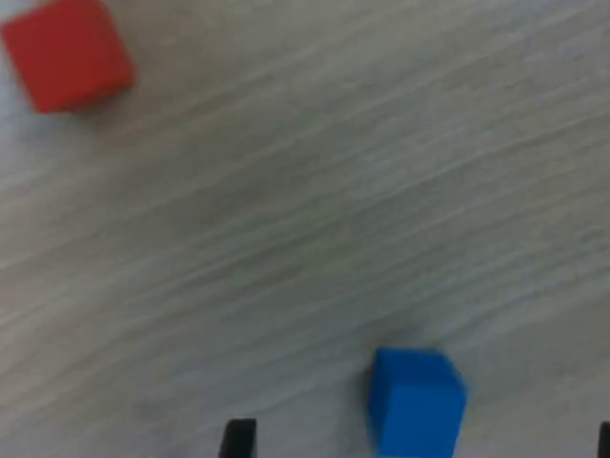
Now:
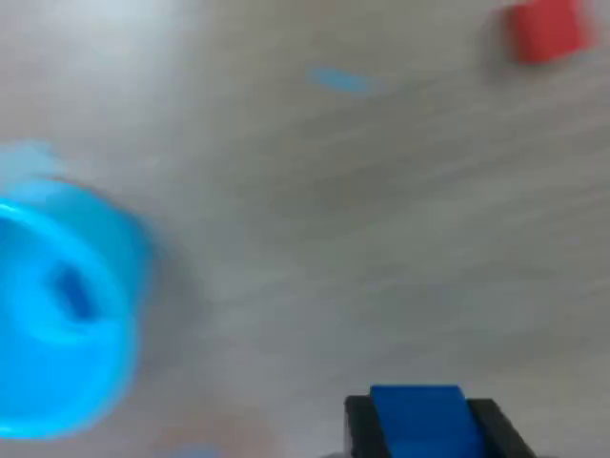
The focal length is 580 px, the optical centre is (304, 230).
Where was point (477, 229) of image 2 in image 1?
[77, 350]
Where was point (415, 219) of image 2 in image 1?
out of view
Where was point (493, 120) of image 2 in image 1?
[55, 196]
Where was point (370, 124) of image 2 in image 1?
out of view
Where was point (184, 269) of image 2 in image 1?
out of view
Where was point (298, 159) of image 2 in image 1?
out of view
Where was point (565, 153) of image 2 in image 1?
[175, 232]
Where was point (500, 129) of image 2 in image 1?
[70, 207]
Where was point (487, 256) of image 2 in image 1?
[102, 386]
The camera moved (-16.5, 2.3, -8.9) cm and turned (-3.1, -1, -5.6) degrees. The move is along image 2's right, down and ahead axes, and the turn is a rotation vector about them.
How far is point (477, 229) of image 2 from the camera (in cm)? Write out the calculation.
Same point in image 1: (77, 350)
Lens distortion: small
With the camera's turn undone = (77, 350) rotated by (3.1, 1, 5.6) degrees = (82, 295)
Shift in x = 82 − 477 = -395 px
Pixels from centre = 82 − 304 = -222 px
Depth = (focal length × move right − pixels from centre × move ahead) ÷ shift = (580 × (-16.5) − (-222) × (-8.9)) ÷ (-395) = (-9570 − 1975.8) ÷ (-395) = -11545.8 ÷ (-395) = 29.2 cm
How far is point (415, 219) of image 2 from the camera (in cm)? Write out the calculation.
Same point in image 1: out of view, so can't triangulate
Estimated depth ≈ 29.2 cm
